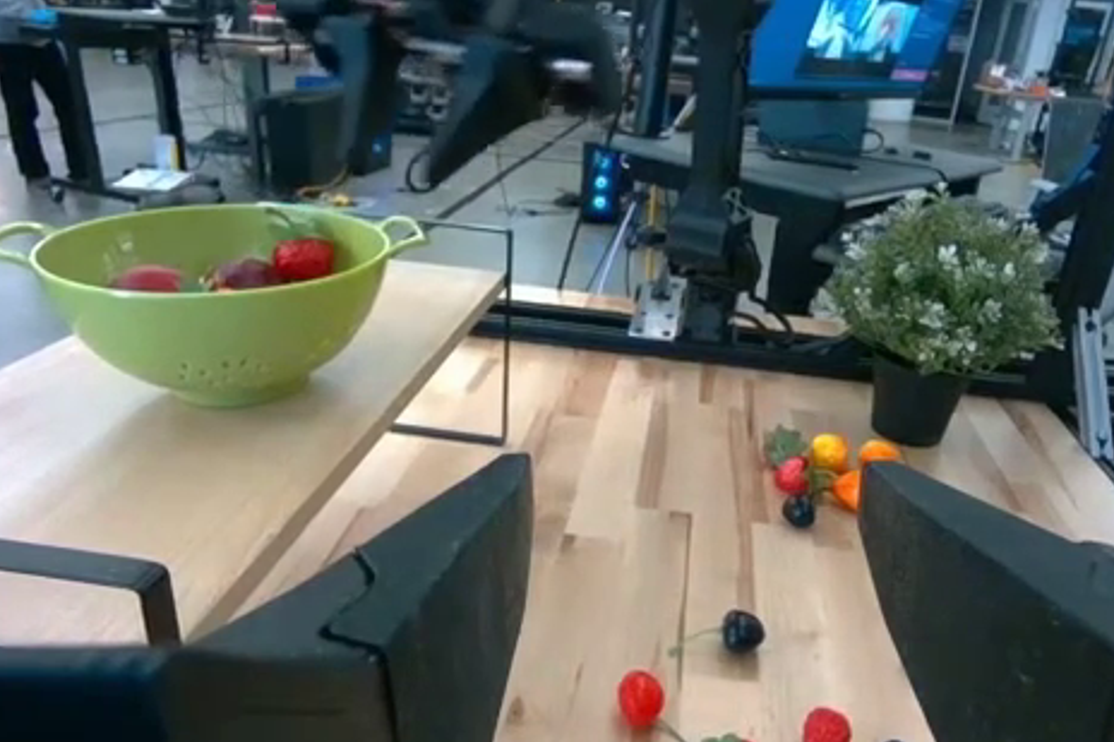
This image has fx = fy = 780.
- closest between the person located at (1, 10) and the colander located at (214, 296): the colander
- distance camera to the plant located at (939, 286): 0.628 meters
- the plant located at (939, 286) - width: 0.185 meters
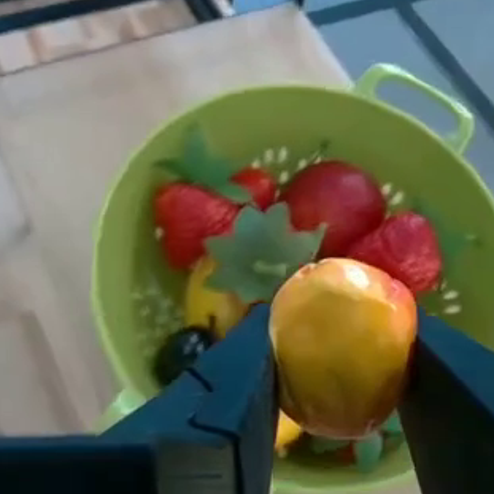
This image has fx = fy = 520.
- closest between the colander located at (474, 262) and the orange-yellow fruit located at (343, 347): the orange-yellow fruit
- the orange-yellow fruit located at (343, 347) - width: 0.024 meters
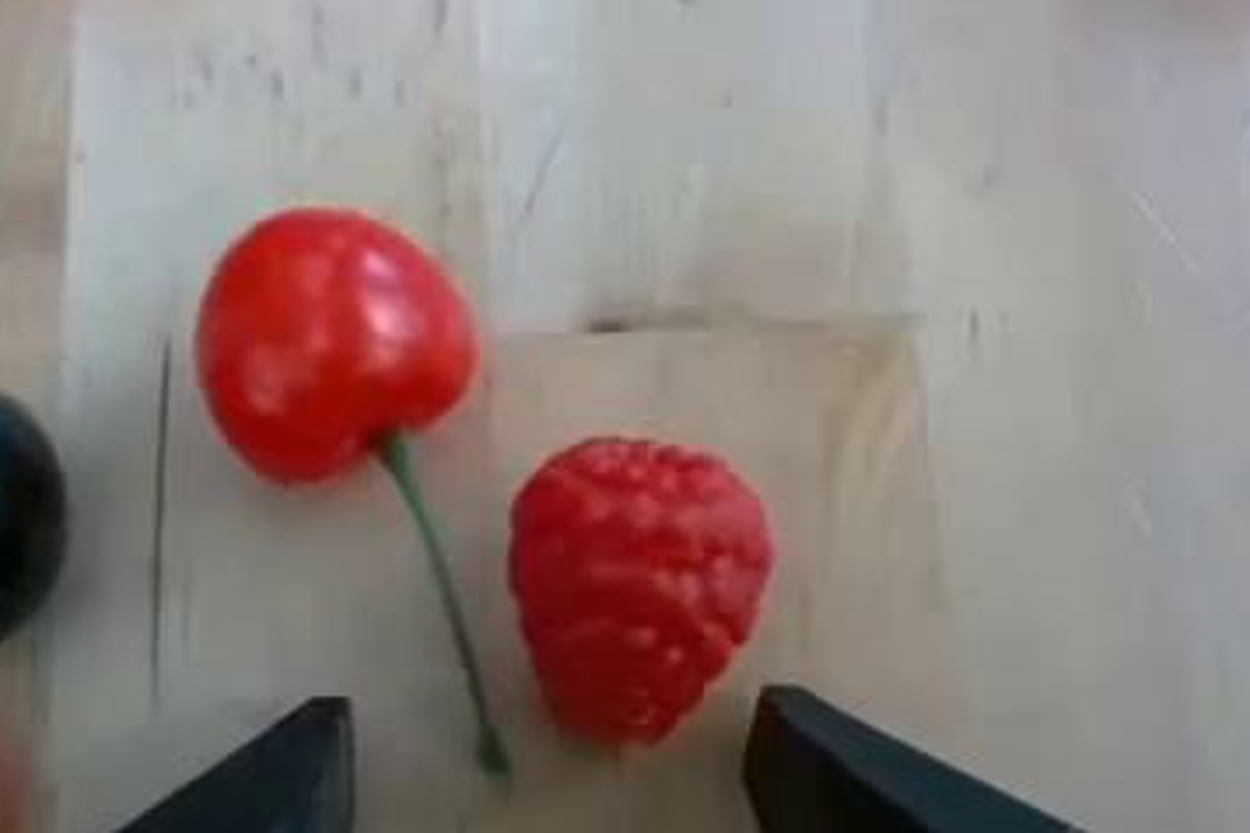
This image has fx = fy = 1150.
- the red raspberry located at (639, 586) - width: 0.022 meters
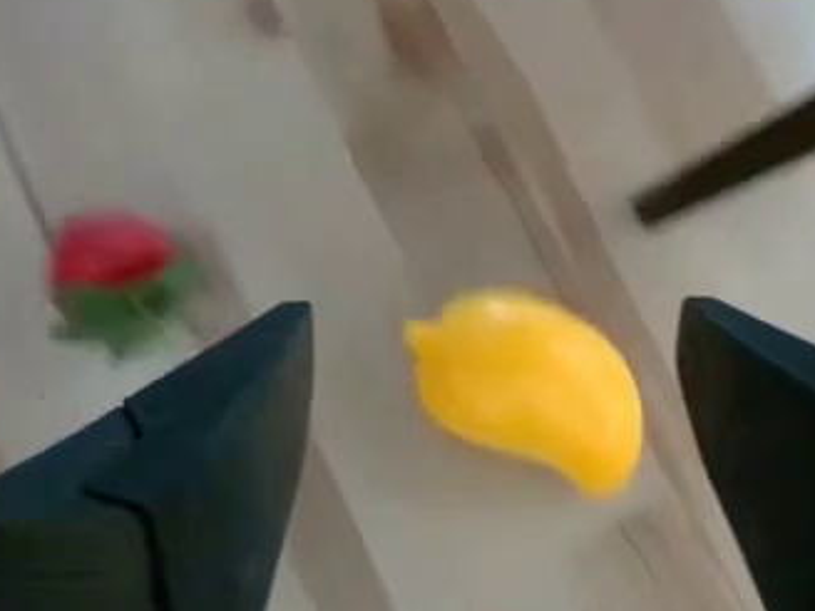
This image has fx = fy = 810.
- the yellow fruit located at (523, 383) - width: 0.039 meters
